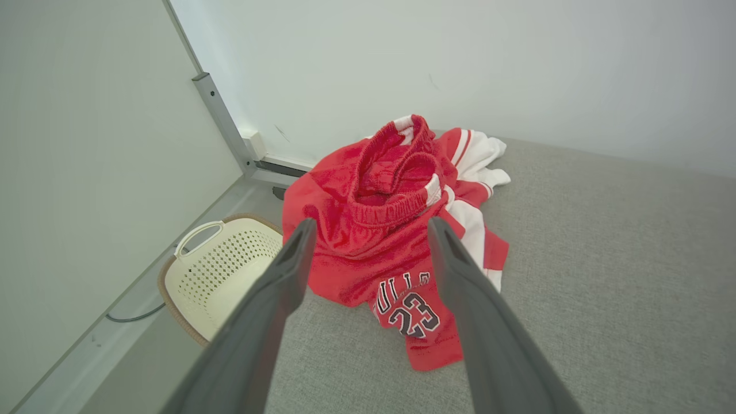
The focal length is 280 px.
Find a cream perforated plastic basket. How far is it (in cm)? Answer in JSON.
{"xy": [230, 259], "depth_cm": 71.4}
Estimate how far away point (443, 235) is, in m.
0.10
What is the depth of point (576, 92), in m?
0.47
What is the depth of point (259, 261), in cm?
73.4
